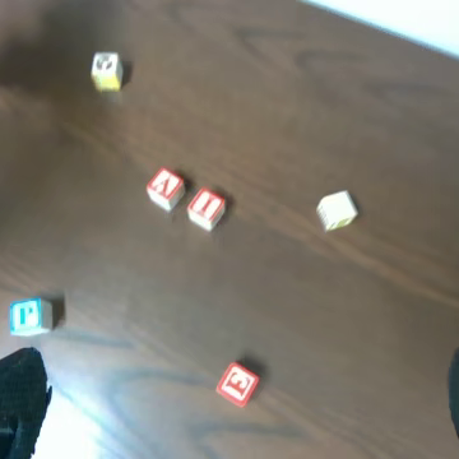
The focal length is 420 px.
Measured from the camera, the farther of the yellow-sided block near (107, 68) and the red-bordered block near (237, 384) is the yellow-sided block.
